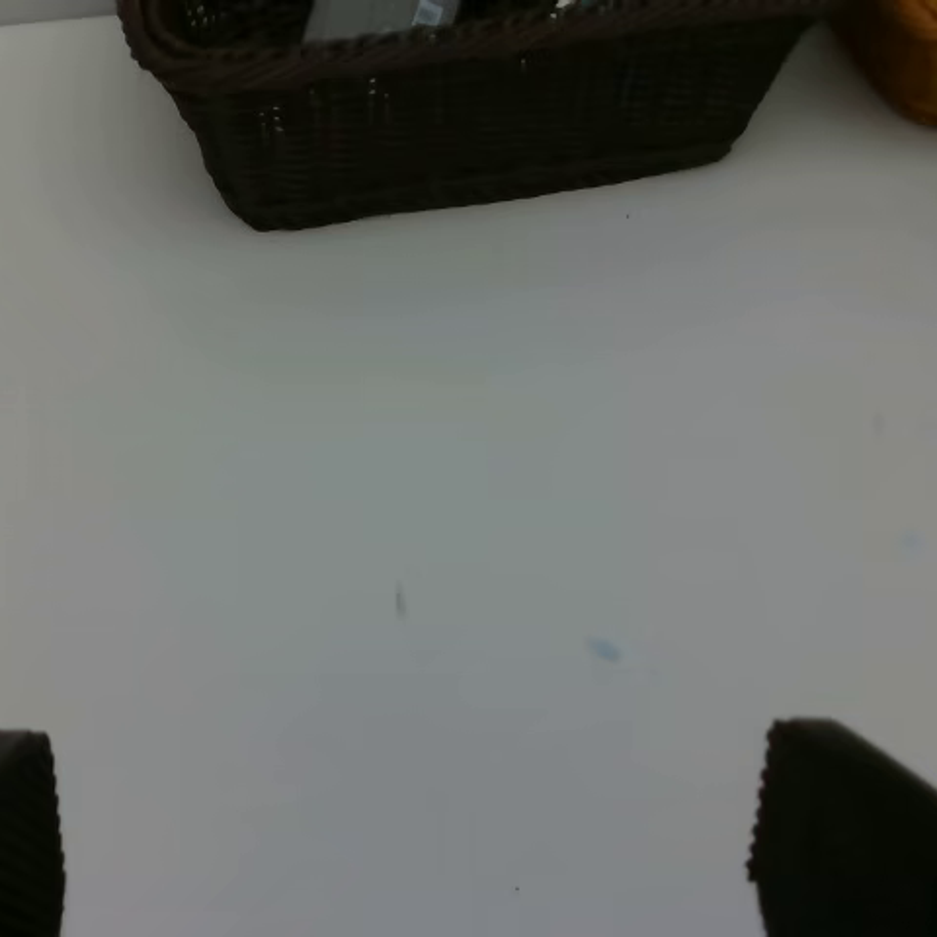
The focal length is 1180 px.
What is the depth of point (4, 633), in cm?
43.1
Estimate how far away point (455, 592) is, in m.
0.442
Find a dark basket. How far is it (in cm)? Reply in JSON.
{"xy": [481, 116], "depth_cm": 51.4}
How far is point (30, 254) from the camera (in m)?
0.560
